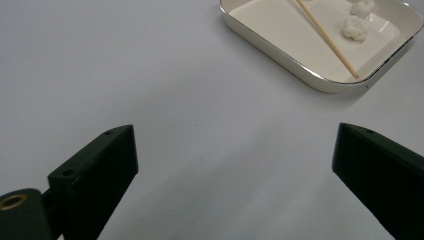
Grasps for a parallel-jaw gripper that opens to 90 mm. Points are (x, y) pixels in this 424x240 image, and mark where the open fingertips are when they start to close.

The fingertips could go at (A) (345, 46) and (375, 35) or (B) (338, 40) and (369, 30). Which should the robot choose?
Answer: B

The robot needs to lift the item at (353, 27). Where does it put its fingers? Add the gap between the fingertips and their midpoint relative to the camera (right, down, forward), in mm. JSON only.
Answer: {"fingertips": [[329, 24], [377, 43]], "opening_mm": 47, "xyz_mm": [135, -83, 207]}

